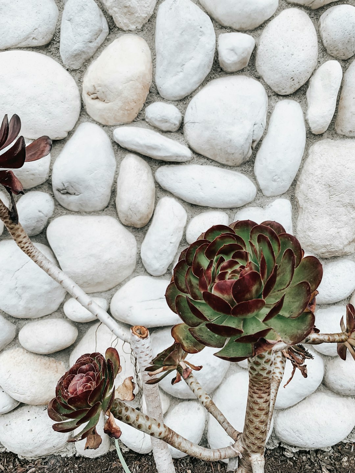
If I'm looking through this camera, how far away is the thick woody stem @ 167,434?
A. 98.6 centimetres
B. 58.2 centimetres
B. 58.2 centimetres
